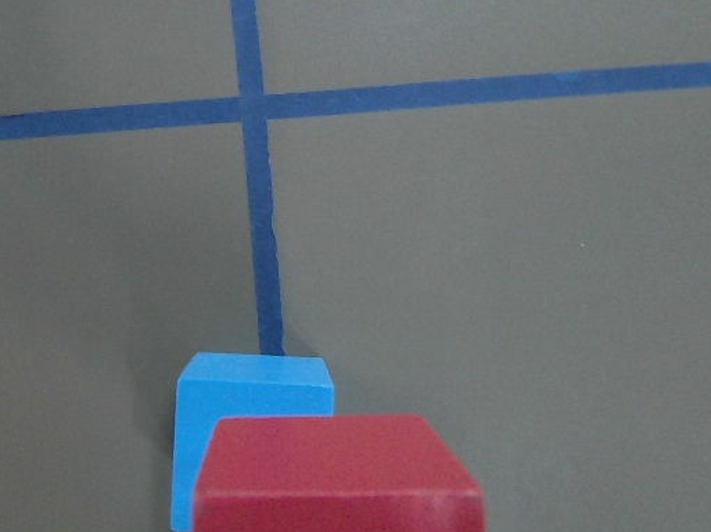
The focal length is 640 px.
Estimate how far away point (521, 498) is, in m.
0.254
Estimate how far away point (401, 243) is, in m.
0.256
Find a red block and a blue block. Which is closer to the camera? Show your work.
Red block: at (293, 486), depth: about 12.0 cm
Blue block: at (218, 385), depth: about 20.4 cm
Depths: 12.0 < 20.4
Answer: red block
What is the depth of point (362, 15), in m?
0.258
